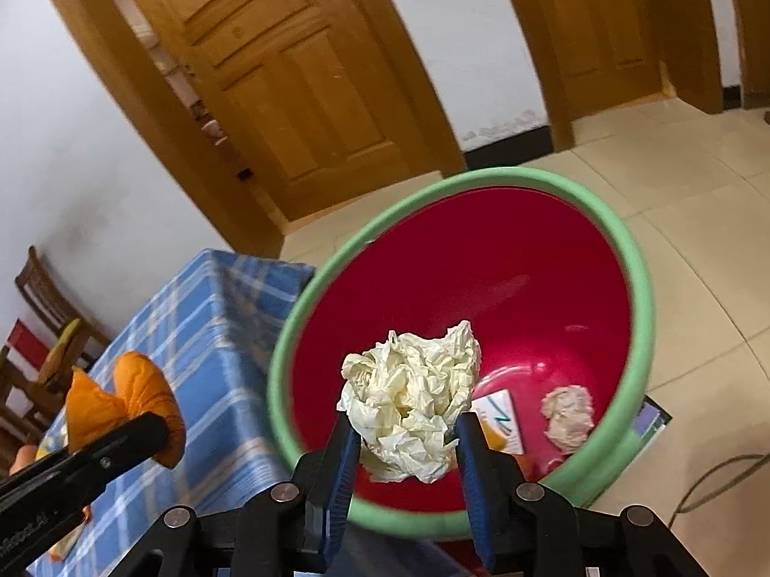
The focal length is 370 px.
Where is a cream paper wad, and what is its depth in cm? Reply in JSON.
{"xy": [412, 403], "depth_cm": 11.1}
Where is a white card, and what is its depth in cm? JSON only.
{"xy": [501, 418], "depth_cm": 38.7}
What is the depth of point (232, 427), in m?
0.194
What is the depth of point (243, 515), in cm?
6.6
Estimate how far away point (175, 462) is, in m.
0.143
